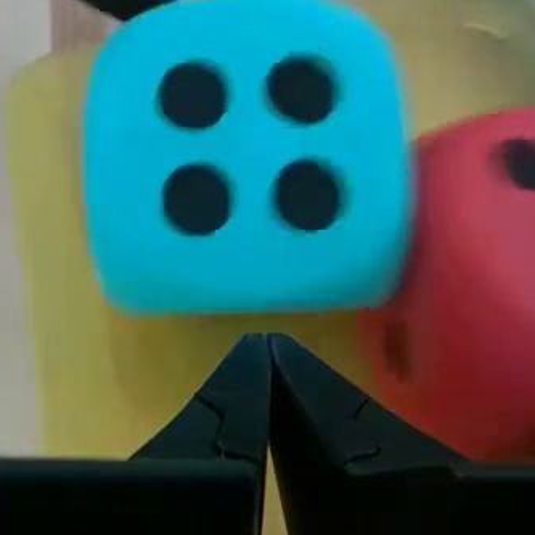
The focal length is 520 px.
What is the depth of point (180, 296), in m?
0.122
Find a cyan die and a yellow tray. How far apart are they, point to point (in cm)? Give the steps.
Cyan die: pixel (249, 195), depth: about 12.1 cm
Yellow tray: pixel (492, 53), depth: about 26.2 cm
Gap across the image: about 15.9 cm
Depth gap = 26.2 - 12.1 = 14.1 cm
Straight-line distance = sqrt(gap across the image^2 + depth gap^2) = sqrt(15.9^2 + 14.1^2) = 21.3 cm
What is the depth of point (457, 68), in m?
0.258
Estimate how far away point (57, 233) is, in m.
0.216
